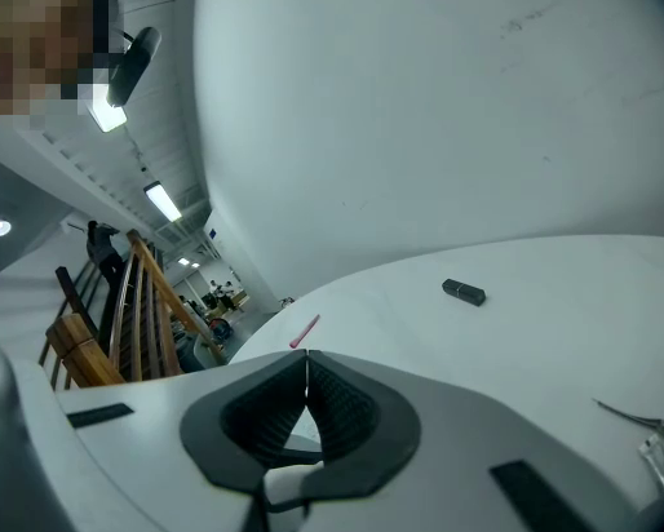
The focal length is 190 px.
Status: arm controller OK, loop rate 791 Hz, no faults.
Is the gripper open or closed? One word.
Closed
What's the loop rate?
791 Hz
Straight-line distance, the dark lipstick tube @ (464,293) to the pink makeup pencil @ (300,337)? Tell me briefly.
roughly 37.3 cm
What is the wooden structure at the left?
a stair railing
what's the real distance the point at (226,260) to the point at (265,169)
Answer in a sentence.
That's roughly 299.4 cm.
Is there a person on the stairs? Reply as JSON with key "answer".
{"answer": "yes"}
